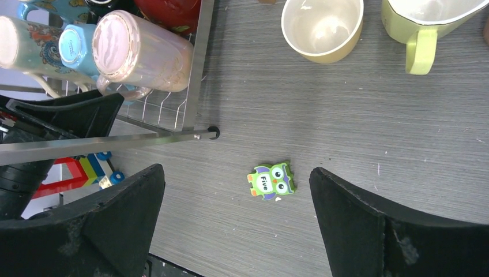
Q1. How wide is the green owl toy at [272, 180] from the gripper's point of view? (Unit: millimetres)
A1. 68

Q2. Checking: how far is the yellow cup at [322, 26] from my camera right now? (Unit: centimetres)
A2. 34.3

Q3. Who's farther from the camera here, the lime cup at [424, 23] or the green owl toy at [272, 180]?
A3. green owl toy

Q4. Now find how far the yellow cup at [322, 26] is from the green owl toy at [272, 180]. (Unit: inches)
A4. 9.1

